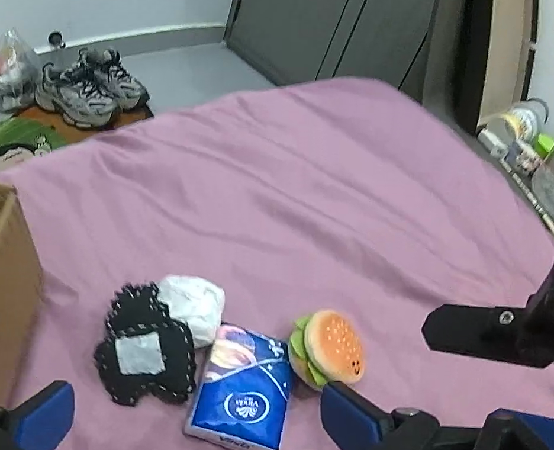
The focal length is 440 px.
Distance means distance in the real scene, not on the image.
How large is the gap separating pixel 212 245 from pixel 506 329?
22.3cm

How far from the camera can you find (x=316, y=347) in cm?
24.0

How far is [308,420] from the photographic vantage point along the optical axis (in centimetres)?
24.6

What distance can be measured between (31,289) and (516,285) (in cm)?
41.5

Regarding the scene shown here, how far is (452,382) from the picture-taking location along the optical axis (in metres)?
0.293

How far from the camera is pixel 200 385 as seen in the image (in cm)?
23.0

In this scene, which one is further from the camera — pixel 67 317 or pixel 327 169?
pixel 327 169

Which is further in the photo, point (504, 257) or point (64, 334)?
point (504, 257)

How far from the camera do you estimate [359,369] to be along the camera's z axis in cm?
25.4

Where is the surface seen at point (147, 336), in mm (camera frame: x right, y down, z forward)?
(-69, 59, 224)

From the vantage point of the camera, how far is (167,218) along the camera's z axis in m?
0.316

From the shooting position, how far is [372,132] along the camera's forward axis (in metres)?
0.465

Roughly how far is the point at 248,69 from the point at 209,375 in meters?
1.350

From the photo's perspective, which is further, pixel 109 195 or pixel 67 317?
pixel 109 195

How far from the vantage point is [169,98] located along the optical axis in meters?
1.197

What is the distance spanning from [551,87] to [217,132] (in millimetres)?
828

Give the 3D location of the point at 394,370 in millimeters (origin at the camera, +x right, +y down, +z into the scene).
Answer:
(84, 97, 287)

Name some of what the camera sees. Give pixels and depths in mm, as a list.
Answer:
- burger plush [329, 349]: 242 mm
- blue tissue pack [241, 399]: 225 mm
- pink bed [322, 195]: 374 mm
- white wad [195, 303]: 249 mm
